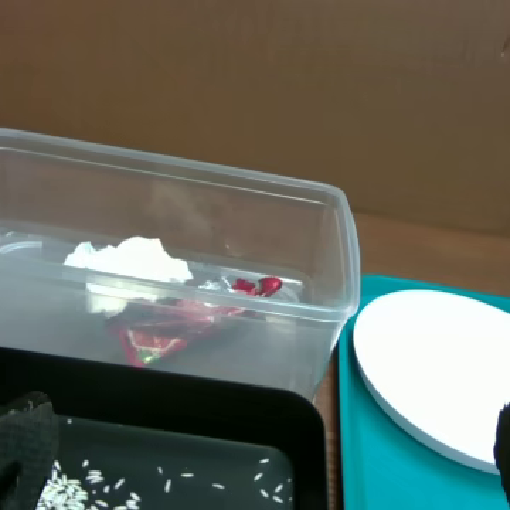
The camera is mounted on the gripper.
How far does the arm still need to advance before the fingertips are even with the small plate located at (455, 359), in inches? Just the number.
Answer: 9.0
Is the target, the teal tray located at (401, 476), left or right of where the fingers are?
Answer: right
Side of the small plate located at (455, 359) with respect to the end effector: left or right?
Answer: right
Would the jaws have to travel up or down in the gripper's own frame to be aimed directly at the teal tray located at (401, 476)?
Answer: down
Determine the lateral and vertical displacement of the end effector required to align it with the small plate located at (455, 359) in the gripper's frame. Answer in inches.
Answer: 5.7 to the right; 6.6 down
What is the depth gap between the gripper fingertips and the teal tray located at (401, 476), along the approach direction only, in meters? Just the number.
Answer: 0.121
